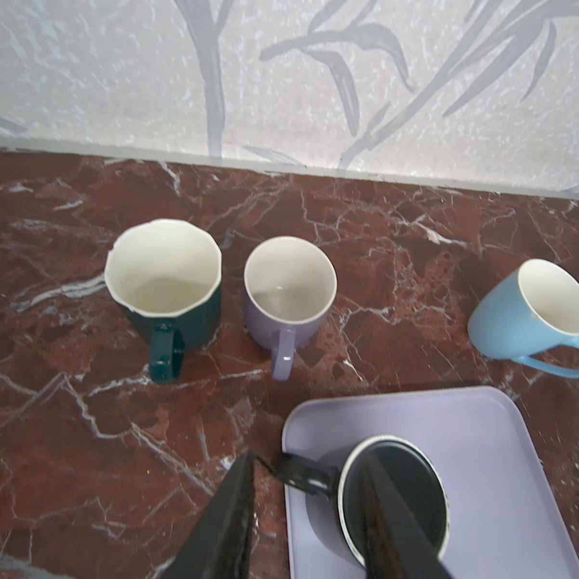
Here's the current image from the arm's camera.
### If a push sent the black mug near column 329, row 477 sliding toward the dark green mug near column 165, row 256, which direction would it head from the camera's viewpoint, left or right?
left

### If a plate must go to the left of both the lilac-grey mug near column 290, row 278 and the dark green mug near column 165, row 256 in the image, which one must it go beside, the dark green mug near column 165, row 256 or the lilac-grey mug near column 290, row 278?
the dark green mug

### Suppose the image is rotated 180 degrees. Which of the black mug near column 329, row 477 or the blue mug near column 535, row 314 would end up nearer the bottom edge?
the blue mug

### If the lilac-grey mug near column 290, row 278 is tapped gently on its right side as the camera sees it, so it shifts a bit, are the blue mug near column 535, row 314 and the lilac-grey mug near column 290, row 278 further apart or closer together afterwards?
further apart

### If the black mug near column 329, row 477 were slid straight toward the blue mug near column 535, row 314, would it move right or left across the image?
right

